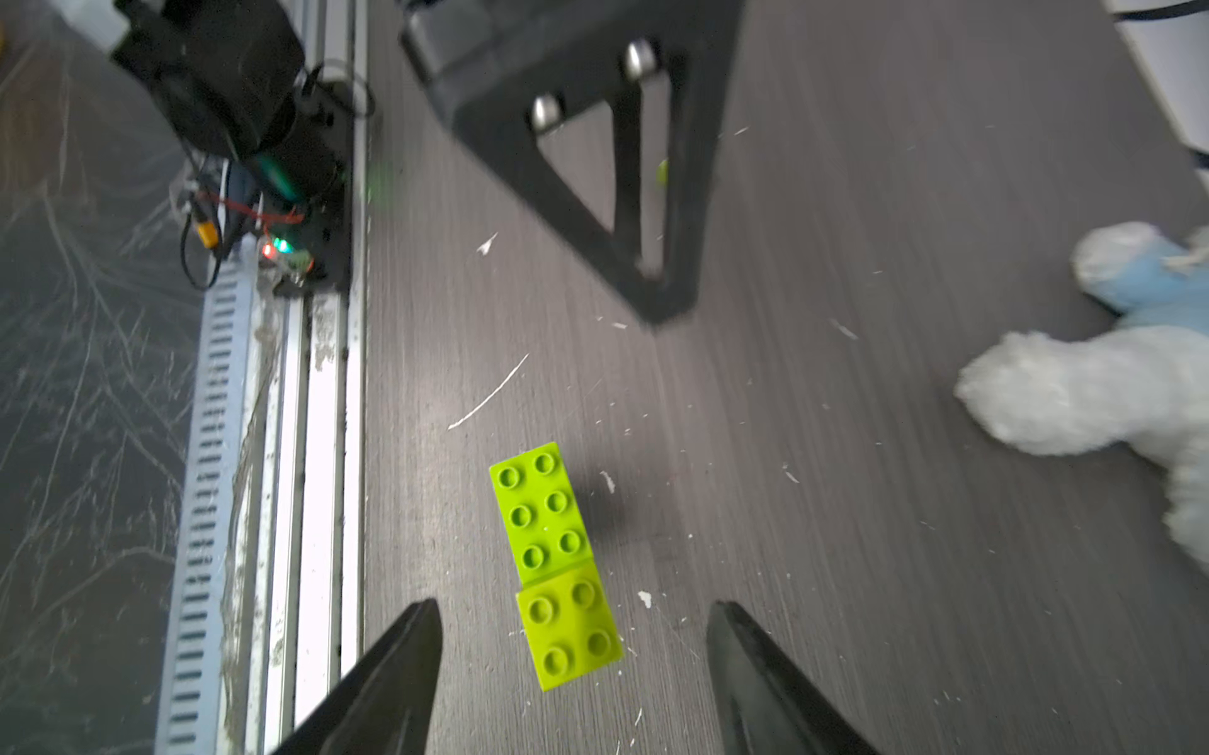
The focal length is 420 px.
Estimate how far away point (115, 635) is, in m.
0.287
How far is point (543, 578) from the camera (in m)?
0.161
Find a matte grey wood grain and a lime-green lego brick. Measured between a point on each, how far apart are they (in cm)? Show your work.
Matte grey wood grain: at (971, 583), depth: about 28.1 cm
Lime-green lego brick: at (564, 604), depth: about 15.3 cm
Gap in the image plane: about 27.0 cm
Depth gap = 28.1 - 15.3 = 12.8 cm
Straight-line distance = sqrt(gap in the image plane^2 + depth gap^2) = sqrt(27.0^2 + 12.8^2) = 29.9 cm
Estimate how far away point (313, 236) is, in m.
0.346
